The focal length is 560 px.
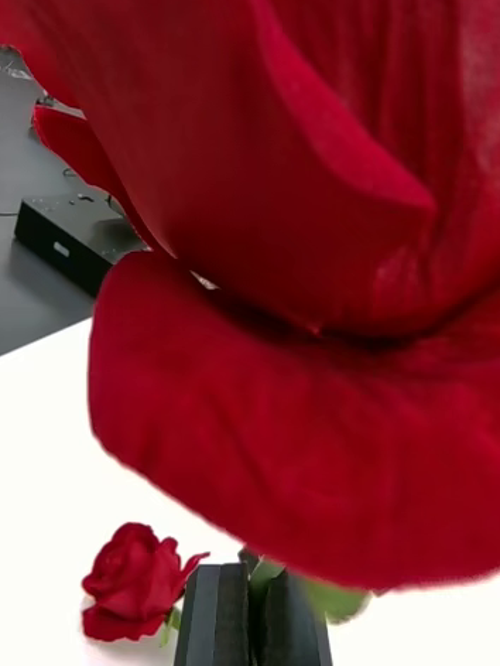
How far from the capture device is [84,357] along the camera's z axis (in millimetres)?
677

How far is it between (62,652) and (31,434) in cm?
21.0

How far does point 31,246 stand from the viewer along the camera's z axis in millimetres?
2377

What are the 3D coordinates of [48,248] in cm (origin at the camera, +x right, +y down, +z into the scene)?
(-84.8, -35.9, 232.8)

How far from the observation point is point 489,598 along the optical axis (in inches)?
23.84

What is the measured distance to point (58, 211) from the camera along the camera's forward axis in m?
2.38

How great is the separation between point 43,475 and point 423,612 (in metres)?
0.39

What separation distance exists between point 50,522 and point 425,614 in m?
0.37

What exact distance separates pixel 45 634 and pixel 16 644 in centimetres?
2.0

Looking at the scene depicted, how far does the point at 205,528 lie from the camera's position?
0.54 m

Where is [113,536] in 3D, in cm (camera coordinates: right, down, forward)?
(-10.7, 15.9, 44.2)

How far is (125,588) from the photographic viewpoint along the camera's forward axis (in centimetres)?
39.4

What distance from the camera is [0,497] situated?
1.563ft

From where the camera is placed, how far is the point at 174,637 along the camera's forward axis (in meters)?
0.43

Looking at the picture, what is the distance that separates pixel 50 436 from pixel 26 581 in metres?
0.16

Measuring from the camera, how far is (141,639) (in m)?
0.42

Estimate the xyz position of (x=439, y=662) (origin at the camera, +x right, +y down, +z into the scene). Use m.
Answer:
(0.173, 0.300, 0.513)
